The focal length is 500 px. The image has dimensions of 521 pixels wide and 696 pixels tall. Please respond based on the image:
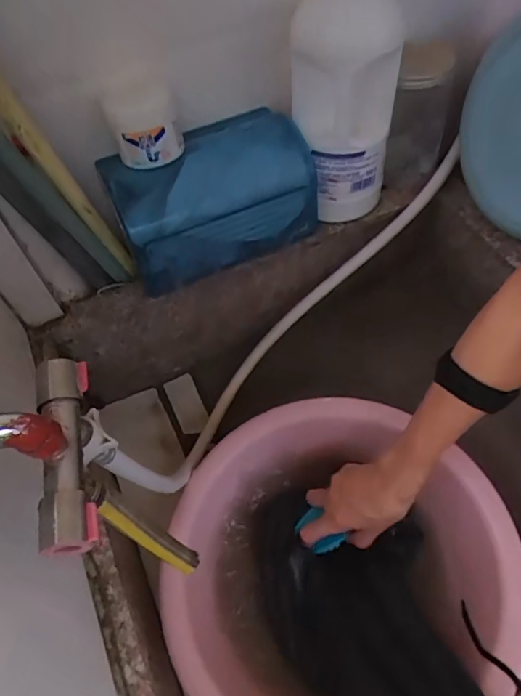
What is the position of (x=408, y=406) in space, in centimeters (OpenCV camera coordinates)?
(22.3, 8.8, 75.9)

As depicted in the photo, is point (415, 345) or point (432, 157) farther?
point (415, 345)

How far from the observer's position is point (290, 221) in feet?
1.890

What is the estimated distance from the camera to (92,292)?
0.601 meters

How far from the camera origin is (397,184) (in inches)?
26.25

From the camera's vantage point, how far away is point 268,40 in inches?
19.47

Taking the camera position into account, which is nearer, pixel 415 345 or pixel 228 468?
pixel 228 468

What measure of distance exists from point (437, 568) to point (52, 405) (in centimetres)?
45.7

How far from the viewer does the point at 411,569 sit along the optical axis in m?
0.555

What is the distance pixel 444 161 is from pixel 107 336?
47.4cm

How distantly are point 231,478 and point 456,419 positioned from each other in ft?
0.882

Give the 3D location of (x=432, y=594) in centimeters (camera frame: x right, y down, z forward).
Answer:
(18.3, 26.2, 53.5)

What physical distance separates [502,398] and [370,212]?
12.28 inches

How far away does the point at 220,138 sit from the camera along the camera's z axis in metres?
0.545

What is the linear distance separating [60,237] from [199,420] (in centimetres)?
31.5

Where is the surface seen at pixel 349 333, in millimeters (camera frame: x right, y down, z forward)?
(127, -21, 720)

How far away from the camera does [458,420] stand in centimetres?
43.4

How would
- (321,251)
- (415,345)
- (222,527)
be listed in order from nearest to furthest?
(222,527) < (321,251) < (415,345)

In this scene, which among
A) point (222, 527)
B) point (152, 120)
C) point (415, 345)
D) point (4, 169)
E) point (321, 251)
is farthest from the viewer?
point (415, 345)

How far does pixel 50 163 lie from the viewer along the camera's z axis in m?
0.468

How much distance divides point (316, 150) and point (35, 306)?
1.155 ft

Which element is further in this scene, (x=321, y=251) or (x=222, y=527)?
(x=321, y=251)

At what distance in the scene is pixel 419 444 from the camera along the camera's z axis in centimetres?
46.3
